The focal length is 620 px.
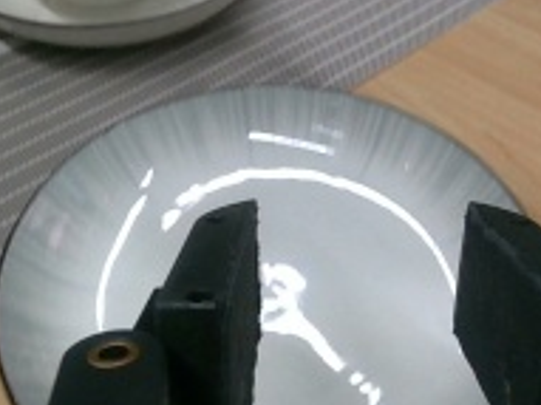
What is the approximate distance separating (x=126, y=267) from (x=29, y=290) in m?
0.037

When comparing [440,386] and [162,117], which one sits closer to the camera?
[440,386]

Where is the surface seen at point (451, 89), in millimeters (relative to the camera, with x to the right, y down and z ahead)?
(97, -61, 328)

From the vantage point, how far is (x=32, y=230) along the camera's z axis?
8.36 inches

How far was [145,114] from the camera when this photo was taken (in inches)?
9.79

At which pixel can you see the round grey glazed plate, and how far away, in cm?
(126, 256), 23.2 cm

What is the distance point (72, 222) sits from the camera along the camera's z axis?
226 millimetres

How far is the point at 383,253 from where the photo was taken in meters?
0.236

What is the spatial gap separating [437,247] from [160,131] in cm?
11.9

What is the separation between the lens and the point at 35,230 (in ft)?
0.701

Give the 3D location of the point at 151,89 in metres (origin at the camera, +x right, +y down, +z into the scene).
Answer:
(-0.061, -0.058, 0.325)

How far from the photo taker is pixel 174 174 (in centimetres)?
25.3

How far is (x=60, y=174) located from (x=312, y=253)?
0.098m

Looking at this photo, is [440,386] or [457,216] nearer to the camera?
[440,386]

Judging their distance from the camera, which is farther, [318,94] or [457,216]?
[318,94]

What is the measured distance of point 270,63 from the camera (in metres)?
0.341

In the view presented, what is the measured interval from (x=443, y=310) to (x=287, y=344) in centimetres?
5.7

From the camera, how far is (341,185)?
0.840 feet
